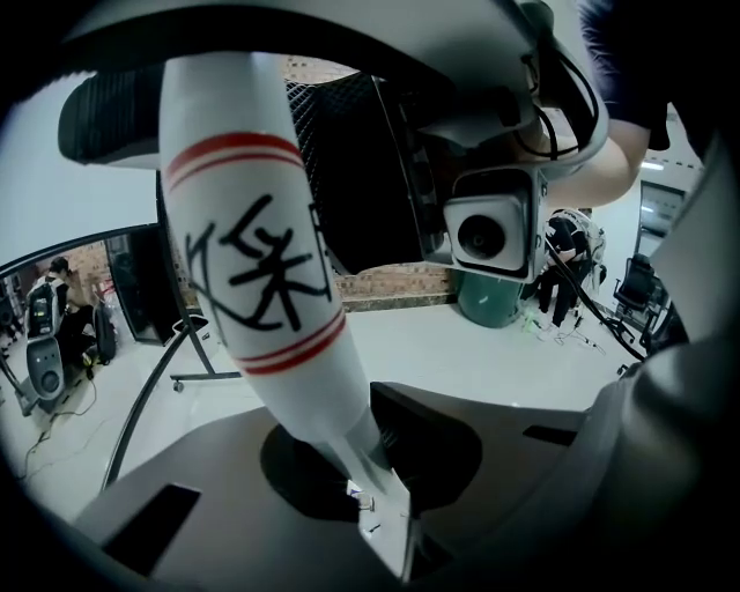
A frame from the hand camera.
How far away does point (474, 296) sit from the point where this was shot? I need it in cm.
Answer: 133.1 cm
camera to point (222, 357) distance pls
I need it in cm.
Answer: 87.8 cm
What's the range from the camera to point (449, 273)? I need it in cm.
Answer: 166.3 cm
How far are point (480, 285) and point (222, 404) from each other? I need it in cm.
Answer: 183.4 cm
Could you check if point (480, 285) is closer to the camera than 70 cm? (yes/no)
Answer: no
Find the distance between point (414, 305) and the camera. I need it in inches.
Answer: 65.9 in
